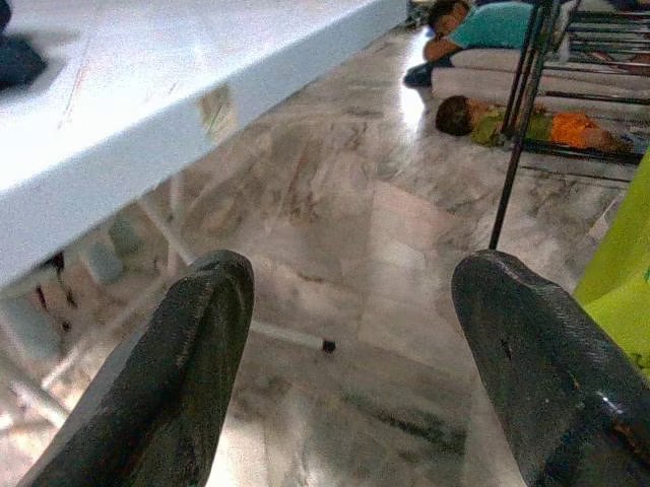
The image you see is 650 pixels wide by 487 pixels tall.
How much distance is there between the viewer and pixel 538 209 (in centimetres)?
124.4

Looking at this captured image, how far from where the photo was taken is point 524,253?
1.116 meters

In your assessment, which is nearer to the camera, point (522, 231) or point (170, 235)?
point (170, 235)

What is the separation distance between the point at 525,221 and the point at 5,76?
1.222m

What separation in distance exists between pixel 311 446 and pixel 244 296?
0.796 metres

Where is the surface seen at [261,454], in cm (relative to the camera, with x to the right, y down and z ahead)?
(-12.9, 40.6, 79.1)

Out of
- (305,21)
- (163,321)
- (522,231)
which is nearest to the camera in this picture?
(163,321)

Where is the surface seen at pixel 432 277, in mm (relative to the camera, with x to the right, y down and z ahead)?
(269, 89, 1074)

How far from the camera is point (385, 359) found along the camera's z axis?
35.89 inches

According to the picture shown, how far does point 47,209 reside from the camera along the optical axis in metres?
0.214

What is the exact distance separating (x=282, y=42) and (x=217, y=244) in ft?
3.068

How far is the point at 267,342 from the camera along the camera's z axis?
961 mm

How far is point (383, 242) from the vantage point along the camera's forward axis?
1.181 m

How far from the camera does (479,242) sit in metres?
1.158

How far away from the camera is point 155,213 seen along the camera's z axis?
74.6cm

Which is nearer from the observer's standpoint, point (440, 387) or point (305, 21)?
point (305, 21)

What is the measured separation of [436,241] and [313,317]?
42.2cm

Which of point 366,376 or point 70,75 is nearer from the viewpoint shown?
point 70,75

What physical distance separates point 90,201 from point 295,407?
28.26 inches

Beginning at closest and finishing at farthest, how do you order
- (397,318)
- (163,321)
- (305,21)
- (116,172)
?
(163,321) → (116,172) → (305,21) → (397,318)

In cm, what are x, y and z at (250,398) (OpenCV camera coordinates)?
(-16.5, 32.7, 86.8)

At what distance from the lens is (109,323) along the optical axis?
984 mm

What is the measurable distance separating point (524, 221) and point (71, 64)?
118.0 cm
